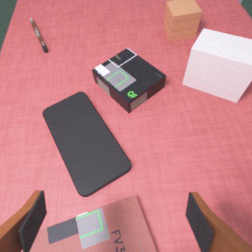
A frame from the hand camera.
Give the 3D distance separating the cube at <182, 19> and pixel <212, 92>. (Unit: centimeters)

14.5

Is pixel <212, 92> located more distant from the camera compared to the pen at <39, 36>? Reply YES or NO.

NO

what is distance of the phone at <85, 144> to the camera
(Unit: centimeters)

27.6

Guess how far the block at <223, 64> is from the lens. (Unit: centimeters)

26.5

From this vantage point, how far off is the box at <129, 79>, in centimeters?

30.4

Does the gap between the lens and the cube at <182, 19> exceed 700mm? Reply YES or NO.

NO

